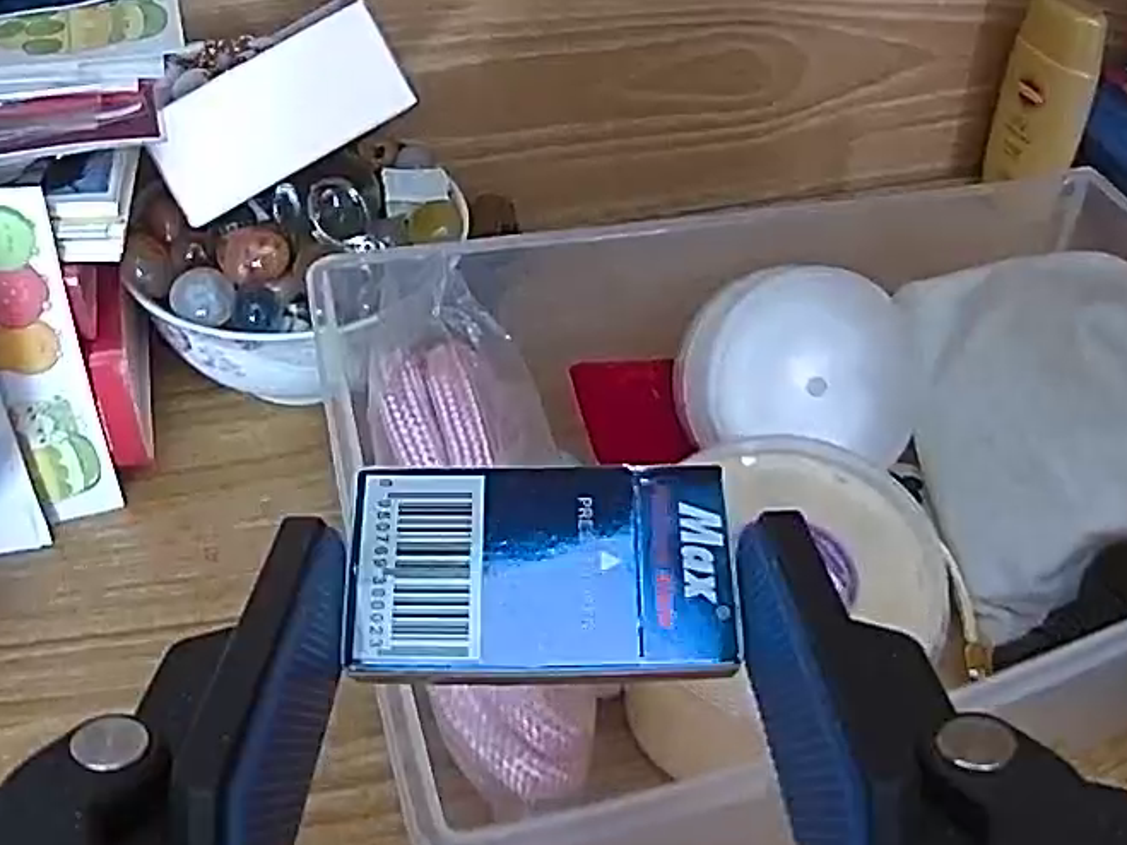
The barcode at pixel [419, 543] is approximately 1.5 centimeters in width.
